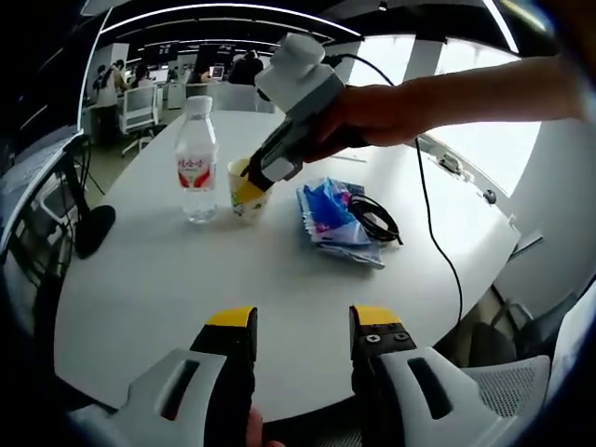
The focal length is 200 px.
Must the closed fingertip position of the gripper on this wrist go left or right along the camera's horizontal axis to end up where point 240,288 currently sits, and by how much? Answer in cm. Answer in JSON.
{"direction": "left", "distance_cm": 6.8}

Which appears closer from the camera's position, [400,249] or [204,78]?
[400,249]

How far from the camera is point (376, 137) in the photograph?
0.17m

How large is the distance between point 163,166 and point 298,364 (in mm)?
456

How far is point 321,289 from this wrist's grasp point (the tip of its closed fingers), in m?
0.11

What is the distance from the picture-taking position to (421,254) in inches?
12.80

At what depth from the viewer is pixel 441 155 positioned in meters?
2.06

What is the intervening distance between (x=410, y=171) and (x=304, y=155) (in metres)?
0.73

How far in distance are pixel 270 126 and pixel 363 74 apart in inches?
152.87

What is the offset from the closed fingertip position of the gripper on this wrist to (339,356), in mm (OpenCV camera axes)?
(39, 87, 42)

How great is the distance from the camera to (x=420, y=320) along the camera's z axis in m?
0.21

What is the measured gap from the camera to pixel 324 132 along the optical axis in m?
0.17

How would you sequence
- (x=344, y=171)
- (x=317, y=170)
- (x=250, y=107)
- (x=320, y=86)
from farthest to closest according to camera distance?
(x=250, y=107) > (x=344, y=171) > (x=317, y=170) > (x=320, y=86)

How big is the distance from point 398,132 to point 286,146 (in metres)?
0.11

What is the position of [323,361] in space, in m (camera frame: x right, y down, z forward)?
(0.019, 0.138, 0.159)

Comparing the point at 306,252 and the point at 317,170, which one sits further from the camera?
the point at 317,170

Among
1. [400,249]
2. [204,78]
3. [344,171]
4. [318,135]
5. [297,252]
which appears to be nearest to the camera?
[318,135]

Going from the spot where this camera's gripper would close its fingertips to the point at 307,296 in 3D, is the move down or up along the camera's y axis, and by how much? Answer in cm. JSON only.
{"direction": "down", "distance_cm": 3.5}

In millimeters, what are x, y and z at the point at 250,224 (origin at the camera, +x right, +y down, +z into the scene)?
(-80, 4, 284)

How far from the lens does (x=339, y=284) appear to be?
0.24m

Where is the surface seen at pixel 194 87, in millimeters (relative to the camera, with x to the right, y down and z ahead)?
(-1271, -1563, 1613)

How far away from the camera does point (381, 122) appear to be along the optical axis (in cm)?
15.1

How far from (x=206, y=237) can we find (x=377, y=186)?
43.9cm

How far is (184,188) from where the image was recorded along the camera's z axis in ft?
0.71

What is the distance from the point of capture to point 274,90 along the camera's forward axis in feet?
0.48

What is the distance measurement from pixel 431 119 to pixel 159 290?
12.90 inches

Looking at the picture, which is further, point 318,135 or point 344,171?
point 344,171
